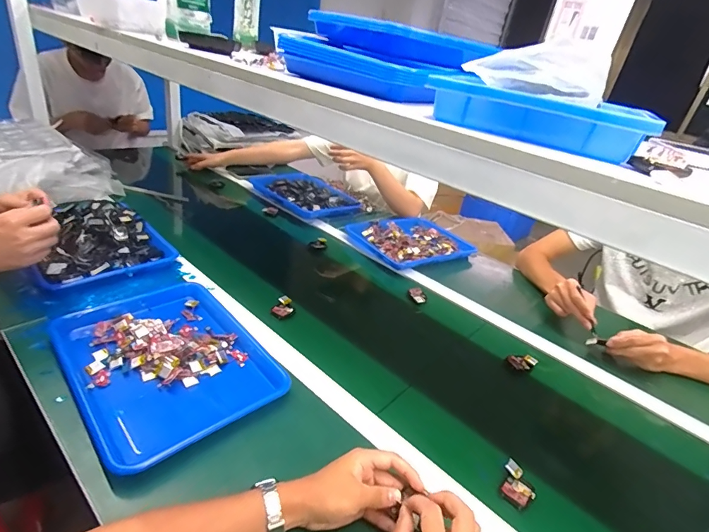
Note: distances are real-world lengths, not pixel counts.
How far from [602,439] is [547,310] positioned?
1.413 ft

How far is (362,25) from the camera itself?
1.839 feet

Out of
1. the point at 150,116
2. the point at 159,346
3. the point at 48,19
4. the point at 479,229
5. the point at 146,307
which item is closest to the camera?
the point at 159,346

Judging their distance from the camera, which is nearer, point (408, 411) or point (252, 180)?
point (408, 411)

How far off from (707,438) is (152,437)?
0.840 meters

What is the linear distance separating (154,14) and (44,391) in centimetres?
86.0

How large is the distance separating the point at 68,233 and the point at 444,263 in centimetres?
85.4

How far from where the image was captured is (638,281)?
38.95 inches

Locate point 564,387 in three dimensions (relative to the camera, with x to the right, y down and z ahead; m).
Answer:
(0.449, 0.261, 0.877)

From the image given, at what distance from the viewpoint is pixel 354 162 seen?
115.1 cm

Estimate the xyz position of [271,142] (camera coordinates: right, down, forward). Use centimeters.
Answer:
(-28.9, -42.7, 138.5)

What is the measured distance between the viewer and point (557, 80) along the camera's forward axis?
0.361 metres

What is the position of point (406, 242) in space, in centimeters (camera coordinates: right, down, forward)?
(13.6, -6.2, 106.3)

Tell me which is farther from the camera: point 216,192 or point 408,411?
point 216,192

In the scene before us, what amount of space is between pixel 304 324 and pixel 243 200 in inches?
28.58

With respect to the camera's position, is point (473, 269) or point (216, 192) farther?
point (216, 192)

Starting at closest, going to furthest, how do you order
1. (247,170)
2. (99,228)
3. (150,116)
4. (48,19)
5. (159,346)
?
(159,346)
(99,228)
(48,19)
(247,170)
(150,116)

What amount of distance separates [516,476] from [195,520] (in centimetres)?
39.9

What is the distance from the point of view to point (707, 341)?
1.008 metres

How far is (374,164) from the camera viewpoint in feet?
3.816

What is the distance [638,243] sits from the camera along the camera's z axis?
0.341 m

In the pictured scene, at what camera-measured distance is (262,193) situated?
48.95 inches

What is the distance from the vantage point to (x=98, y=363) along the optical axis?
578mm
